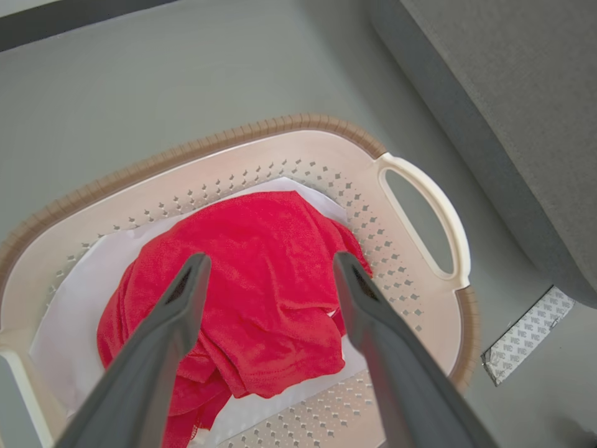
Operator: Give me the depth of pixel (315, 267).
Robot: approx. 25.4 centimetres
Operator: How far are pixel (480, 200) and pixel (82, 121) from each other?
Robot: approx. 53.3 centimetres
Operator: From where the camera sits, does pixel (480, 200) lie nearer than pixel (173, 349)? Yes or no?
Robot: no
